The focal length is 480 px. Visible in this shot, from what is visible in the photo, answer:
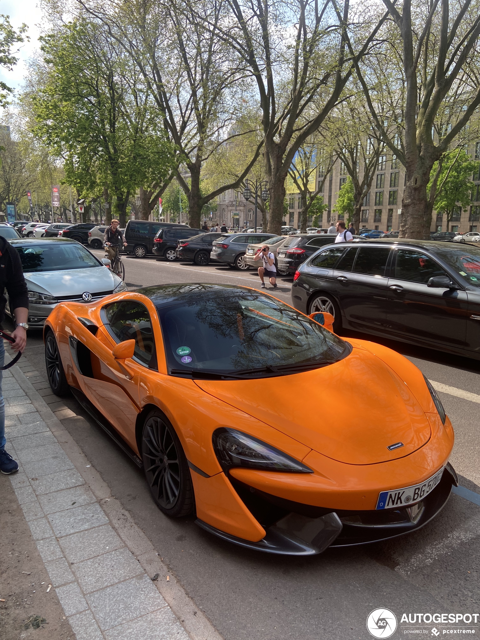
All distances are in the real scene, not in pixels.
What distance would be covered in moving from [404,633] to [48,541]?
186 cm

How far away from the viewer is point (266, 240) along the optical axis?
20.3 meters

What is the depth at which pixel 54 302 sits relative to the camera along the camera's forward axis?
7.44m

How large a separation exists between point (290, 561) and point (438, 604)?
697 millimetres

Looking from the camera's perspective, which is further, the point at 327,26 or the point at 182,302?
the point at 327,26

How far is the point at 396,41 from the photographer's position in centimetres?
1961

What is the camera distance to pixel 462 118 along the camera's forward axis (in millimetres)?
18266

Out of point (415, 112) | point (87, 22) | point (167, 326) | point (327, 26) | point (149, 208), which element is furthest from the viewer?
point (149, 208)

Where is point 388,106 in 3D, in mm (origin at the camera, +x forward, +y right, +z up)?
(27328, 8423, 12108)

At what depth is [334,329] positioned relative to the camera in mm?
7621

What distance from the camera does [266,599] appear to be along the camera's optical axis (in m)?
2.21

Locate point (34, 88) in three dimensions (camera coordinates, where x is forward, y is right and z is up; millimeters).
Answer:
(38531, -16416, 18474)

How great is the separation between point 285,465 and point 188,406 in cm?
66

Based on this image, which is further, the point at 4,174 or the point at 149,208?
the point at 4,174

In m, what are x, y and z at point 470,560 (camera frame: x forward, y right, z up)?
(2.43, 1.16, -1.21)

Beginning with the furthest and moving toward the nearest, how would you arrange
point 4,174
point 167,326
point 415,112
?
1. point 4,174
2. point 415,112
3. point 167,326

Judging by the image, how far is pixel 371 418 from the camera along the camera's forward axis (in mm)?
2646

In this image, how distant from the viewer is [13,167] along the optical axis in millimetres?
60312

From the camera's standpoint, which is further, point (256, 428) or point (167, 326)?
point (167, 326)

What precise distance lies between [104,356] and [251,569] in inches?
77.7

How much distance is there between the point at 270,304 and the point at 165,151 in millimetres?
26973

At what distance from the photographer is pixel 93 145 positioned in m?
26.9

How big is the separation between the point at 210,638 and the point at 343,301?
19.2 ft
